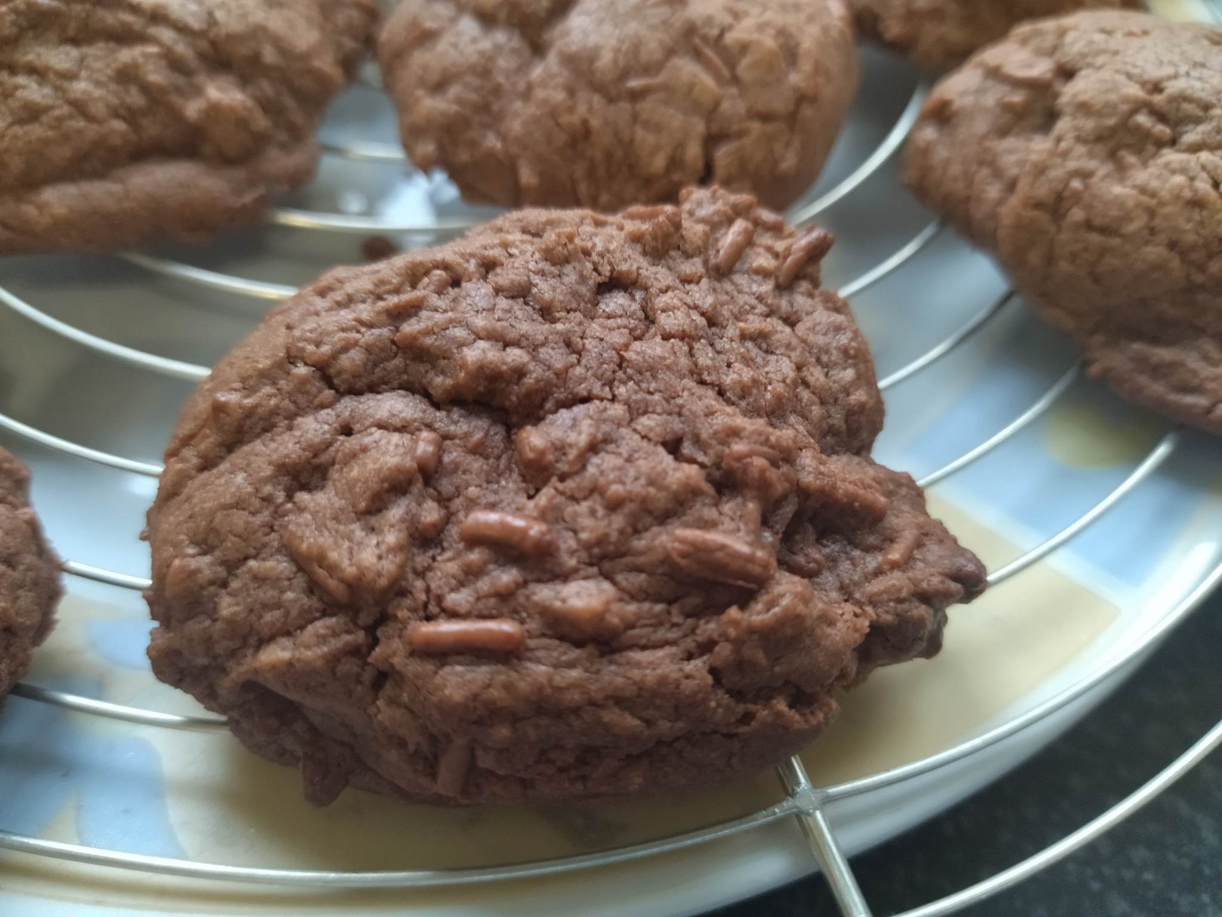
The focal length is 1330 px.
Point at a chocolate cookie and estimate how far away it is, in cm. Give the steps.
Location: (546, 514)
Edges: (156, 569), (907, 477)
Size in pixels = √((907 - 156)² + (569 - 477)²) = 757 px
Actual size ≈ 6.8 cm
Depth = focal length · actual size / size in pixels = 1330 · 6.8 / 757 = 11.9 cm
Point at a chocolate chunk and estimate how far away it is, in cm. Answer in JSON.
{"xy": [466, 636], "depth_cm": 11.1}
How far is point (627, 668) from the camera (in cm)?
11.3
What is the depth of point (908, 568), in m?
0.125
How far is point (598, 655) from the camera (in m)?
0.113
